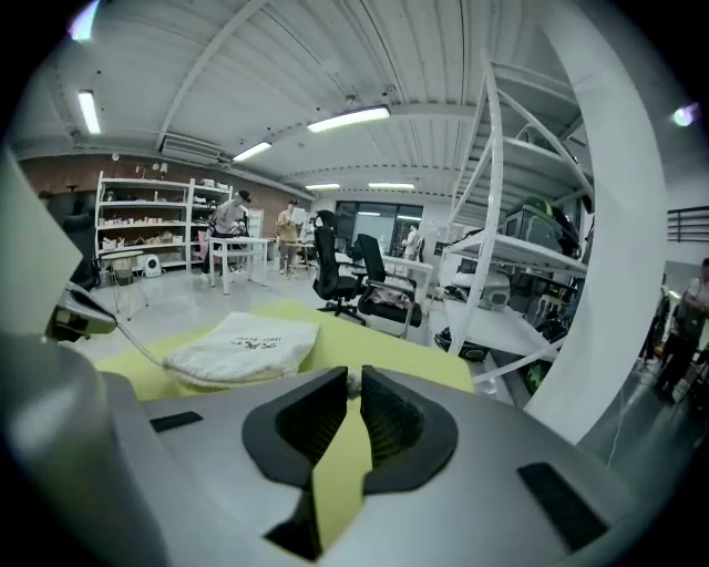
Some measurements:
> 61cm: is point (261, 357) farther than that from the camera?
no
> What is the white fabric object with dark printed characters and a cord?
A drawstring pouch
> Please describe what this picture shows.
A wide-angle view past a gripper's dark jaws shows a white cloth pouch on a yellow surface, with office chairs, shelving and several people in a bright workshop beyond.
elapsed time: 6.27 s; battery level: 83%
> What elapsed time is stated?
6.27 s
